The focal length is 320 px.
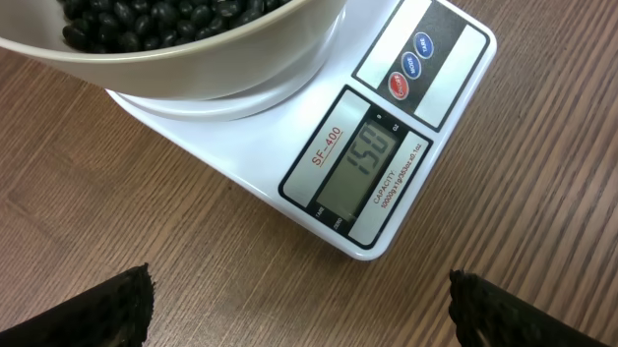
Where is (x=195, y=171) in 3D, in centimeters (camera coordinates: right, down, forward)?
(-6.5, -0.1, 18.3)

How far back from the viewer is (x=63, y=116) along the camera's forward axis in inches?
7.52

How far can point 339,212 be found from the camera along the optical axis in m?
0.159

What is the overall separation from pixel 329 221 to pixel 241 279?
5.8 centimetres

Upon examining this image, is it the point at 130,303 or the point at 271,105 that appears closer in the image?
the point at 130,303

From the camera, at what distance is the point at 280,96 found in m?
0.160

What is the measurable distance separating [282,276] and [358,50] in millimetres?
128

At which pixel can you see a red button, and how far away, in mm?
[397, 85], 172 mm

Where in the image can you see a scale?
(229, 144)

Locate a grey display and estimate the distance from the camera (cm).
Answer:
[362, 164], 16.4 cm

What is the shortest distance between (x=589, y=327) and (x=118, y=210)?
263 millimetres

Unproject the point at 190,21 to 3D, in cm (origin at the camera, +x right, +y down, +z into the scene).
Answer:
(-5.3, -6.8, 14.2)

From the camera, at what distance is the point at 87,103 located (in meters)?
0.192

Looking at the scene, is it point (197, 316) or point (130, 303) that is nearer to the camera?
point (130, 303)

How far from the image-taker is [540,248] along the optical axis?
6.88 inches

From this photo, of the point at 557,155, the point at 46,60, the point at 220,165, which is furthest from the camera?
the point at 557,155

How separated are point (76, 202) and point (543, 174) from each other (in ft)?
0.882

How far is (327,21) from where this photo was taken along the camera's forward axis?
4.55 inches

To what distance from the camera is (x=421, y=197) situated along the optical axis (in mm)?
180

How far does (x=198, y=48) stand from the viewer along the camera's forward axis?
82mm
